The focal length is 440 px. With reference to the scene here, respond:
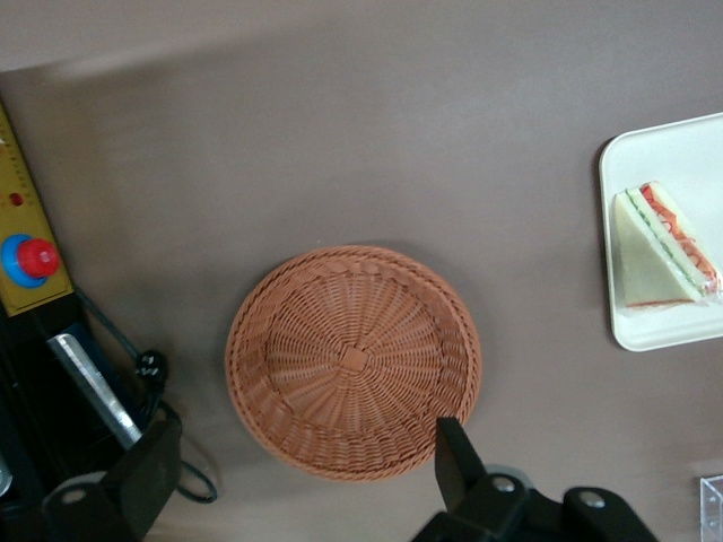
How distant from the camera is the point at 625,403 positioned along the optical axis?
57.1 cm

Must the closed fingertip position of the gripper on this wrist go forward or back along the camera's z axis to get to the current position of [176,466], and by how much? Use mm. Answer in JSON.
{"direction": "back", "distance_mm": 18}

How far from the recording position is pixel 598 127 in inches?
19.37

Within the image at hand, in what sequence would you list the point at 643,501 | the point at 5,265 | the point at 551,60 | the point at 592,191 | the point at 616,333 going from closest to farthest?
the point at 5,265 → the point at 551,60 → the point at 592,191 → the point at 616,333 → the point at 643,501

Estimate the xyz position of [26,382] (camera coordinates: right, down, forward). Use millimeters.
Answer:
(-336, 105, 433)

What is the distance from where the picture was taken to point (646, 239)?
1.571ft

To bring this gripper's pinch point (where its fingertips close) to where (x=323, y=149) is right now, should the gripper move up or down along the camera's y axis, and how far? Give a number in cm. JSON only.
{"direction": "up", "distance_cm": 19.7}

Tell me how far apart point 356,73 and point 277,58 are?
0.088 meters

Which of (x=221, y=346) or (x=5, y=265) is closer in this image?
(x=5, y=265)

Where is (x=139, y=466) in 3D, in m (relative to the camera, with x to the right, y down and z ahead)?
(-0.061, 0.051, 0.117)

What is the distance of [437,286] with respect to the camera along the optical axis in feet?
1.566

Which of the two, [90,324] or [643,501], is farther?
[643,501]

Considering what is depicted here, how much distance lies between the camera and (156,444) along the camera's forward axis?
12.8 cm

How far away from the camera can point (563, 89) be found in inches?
19.01

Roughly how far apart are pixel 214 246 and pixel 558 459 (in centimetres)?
53.1

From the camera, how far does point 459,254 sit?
52.7 centimetres

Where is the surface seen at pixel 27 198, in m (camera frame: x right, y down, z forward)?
(-0.375, -0.088, 0.484)

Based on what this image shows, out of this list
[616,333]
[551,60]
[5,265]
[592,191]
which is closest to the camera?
[5,265]

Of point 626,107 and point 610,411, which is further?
point 610,411

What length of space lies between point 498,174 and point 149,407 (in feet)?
1.691

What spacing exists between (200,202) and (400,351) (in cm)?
29.8

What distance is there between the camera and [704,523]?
23.99 inches

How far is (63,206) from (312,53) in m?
0.341

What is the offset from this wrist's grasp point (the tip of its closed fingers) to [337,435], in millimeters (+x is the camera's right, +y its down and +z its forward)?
(-24, 152, 401)

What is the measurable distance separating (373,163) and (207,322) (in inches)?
11.13

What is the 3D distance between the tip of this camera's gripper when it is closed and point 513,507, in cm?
8.1

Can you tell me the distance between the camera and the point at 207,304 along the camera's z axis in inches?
21.34
